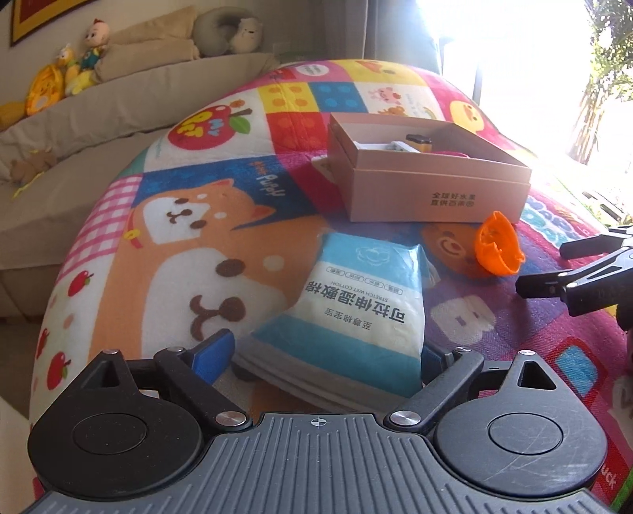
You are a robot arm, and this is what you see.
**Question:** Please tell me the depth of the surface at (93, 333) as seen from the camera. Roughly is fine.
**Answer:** The depth is 6 inches.

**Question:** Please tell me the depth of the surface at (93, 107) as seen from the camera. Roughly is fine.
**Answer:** The depth is 33 inches.

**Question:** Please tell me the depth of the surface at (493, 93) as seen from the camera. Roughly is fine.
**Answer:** The depth is 81 inches.

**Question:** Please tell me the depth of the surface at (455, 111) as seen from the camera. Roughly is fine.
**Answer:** The depth is 23 inches.

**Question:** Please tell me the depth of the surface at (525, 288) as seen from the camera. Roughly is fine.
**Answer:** The depth is 7 inches.

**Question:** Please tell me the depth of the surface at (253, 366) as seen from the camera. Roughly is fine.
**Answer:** The depth is 5 inches.

